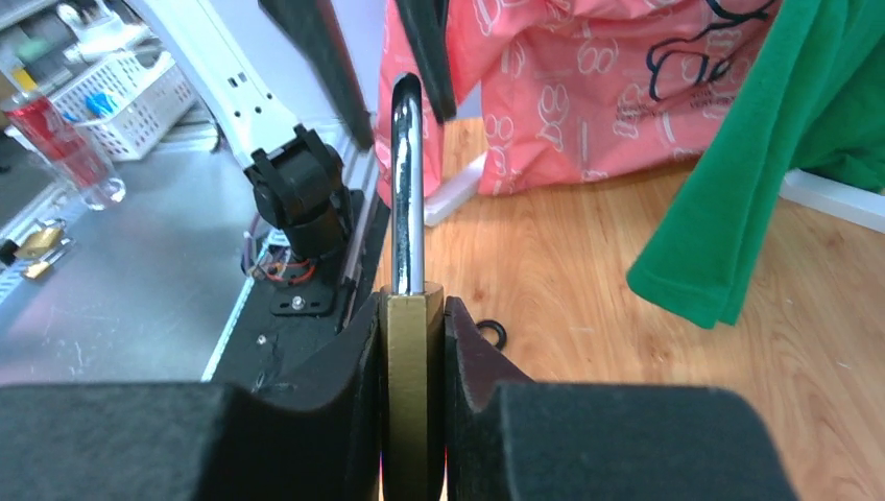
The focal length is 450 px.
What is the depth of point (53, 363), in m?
0.48
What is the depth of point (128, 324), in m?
0.51
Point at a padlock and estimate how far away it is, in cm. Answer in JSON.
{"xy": [34, 271], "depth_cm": 58.2}
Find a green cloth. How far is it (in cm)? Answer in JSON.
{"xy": [720, 208], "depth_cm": 22.2}
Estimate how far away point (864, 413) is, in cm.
32.7
